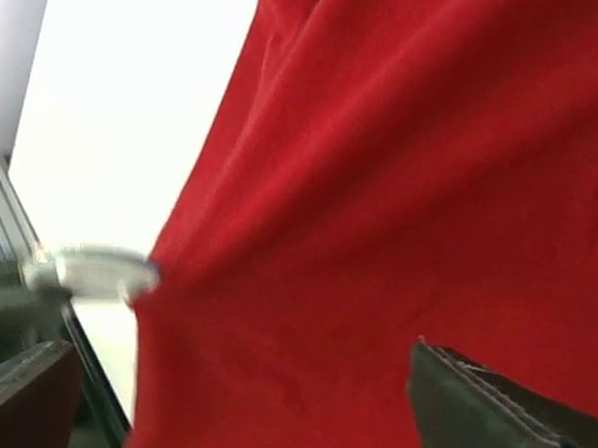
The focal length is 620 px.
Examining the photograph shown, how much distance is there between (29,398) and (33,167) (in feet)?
1.60

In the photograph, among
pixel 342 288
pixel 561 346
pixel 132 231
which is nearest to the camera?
pixel 561 346

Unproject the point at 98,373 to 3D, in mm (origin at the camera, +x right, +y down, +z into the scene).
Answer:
(-148, 111, 443)

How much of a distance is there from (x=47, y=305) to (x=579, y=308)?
0.17 meters

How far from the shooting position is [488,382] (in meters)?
0.12

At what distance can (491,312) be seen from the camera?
21.9 centimetres

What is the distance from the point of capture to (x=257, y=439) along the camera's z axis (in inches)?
11.53

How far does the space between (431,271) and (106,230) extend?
28.0cm

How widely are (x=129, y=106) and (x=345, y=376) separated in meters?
0.25

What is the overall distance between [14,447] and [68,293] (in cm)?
7.8

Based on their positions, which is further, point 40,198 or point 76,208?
point 40,198

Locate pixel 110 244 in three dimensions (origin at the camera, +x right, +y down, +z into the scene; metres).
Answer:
(-0.136, 0.015, 0.438)

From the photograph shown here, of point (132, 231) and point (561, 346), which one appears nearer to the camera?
point (561, 346)

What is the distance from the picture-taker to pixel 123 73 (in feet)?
1.41

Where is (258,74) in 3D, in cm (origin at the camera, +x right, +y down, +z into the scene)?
(-2.0, -7.2, 30.3)

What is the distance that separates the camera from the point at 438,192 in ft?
0.76

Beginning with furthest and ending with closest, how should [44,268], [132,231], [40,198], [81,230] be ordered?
[40,198]
[81,230]
[132,231]
[44,268]

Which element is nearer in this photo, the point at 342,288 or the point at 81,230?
the point at 342,288

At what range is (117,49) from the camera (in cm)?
43.8

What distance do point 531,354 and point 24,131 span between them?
1.712 feet

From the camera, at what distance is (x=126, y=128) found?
423 mm

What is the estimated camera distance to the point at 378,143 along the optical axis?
0.24 metres

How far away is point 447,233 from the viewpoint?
0.23m
